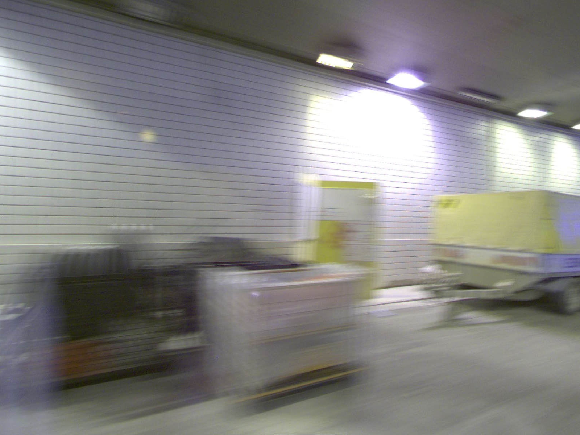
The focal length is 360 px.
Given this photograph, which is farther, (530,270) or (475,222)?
(475,222)

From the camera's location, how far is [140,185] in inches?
223

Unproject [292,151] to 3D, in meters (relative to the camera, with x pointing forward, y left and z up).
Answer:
(6.84, -0.05, 1.22)

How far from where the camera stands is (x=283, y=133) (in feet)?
22.2

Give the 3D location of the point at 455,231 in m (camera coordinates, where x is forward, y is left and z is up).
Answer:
(6.22, -2.96, -0.24)

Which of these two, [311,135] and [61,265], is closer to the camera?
[61,265]

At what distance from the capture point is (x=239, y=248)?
572 cm

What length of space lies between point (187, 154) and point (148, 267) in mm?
3022

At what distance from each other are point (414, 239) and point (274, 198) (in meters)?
3.55

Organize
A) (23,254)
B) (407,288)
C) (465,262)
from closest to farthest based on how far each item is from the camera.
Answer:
1. (23,254)
2. (465,262)
3. (407,288)

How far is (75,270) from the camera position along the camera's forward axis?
3197mm

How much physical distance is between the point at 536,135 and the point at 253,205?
9.18 m

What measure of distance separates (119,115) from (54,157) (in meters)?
1.06

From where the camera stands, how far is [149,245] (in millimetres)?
5633

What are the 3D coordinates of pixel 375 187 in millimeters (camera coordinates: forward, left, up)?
(6747, -1627, 542)

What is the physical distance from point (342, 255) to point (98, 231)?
409 cm

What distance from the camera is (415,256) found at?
8.14 meters

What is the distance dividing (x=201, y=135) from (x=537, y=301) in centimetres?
674

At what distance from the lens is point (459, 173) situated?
8.84m

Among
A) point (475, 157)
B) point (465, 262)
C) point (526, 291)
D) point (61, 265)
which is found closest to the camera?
point (61, 265)

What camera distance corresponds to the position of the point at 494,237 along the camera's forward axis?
556 cm

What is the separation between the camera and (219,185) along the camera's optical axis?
6243mm
